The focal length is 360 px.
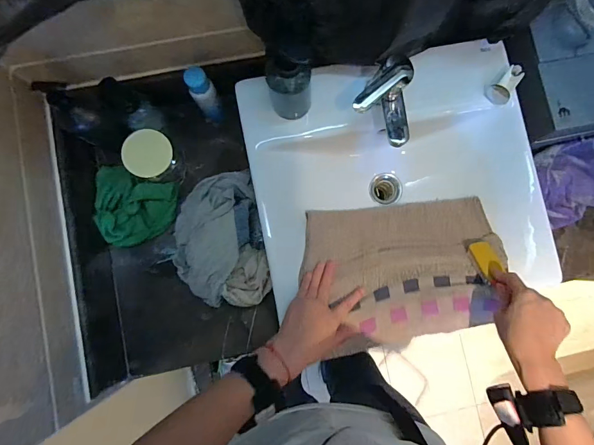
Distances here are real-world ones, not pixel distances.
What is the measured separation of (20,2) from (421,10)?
1.469 feet

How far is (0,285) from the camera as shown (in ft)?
1.61

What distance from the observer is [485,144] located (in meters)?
0.62

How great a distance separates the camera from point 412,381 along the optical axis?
1366mm

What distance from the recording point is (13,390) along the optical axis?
47.3cm

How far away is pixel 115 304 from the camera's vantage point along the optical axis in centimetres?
70.6

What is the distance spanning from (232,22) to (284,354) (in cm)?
54.5

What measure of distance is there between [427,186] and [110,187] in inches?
23.70

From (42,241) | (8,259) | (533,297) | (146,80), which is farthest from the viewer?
(146,80)

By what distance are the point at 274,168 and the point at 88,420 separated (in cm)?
47.9

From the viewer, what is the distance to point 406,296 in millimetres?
570

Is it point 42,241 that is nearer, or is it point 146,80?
point 42,241

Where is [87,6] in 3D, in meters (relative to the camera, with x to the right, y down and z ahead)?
(-0.305, -0.318, 0.564)

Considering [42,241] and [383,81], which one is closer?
[383,81]

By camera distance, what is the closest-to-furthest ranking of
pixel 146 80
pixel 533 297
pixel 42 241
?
pixel 533 297
pixel 42 241
pixel 146 80

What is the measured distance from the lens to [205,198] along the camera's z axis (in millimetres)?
675

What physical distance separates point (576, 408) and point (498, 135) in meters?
0.42

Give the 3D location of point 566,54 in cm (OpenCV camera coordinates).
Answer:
(47.7, -29.5, 60.6)

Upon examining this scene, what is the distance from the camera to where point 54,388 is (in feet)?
1.75

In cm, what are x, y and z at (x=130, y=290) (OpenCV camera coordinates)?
(-31.2, 13.1, 72.0)

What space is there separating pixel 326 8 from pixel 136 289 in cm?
59.0

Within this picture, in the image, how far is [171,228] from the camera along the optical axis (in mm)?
719

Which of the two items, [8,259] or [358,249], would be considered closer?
[8,259]
